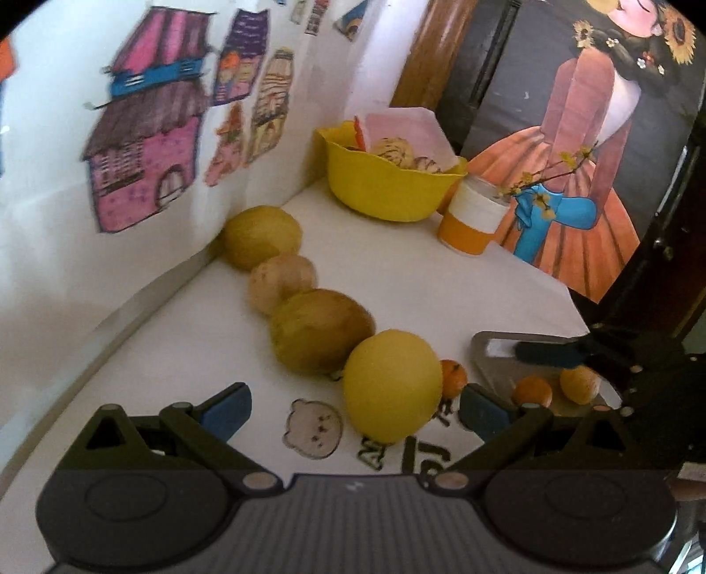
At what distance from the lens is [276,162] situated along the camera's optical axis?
305 millimetres

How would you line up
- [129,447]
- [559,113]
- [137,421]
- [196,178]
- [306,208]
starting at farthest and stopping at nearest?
[559,113], [306,208], [196,178], [137,421], [129,447]

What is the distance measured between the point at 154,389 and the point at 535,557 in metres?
0.187

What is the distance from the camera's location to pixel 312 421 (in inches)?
7.05

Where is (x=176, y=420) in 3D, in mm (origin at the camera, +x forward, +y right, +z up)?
(85, -54, -35)

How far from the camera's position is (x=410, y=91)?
451 millimetres

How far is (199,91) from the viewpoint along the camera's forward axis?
0.131 m

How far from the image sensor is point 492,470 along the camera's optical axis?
62mm

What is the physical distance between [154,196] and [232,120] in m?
0.074

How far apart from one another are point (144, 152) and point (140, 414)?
134 mm

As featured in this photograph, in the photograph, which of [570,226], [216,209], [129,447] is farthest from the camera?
[570,226]

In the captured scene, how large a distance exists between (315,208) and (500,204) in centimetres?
24.8

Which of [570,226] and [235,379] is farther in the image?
[570,226]

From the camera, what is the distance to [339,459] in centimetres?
16.5

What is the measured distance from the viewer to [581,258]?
74.1 centimetres

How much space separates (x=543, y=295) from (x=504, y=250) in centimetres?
12.5

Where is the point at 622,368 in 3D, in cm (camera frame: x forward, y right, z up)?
(14.5, 16.1, -3.8)

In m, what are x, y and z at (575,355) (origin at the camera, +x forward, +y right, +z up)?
(0.183, 0.149, -0.034)

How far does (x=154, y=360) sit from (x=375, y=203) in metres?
0.322

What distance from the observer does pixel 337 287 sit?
29.1cm

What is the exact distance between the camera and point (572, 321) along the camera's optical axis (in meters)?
0.417

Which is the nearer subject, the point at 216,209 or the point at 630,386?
the point at 630,386

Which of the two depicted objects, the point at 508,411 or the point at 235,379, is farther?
the point at 235,379
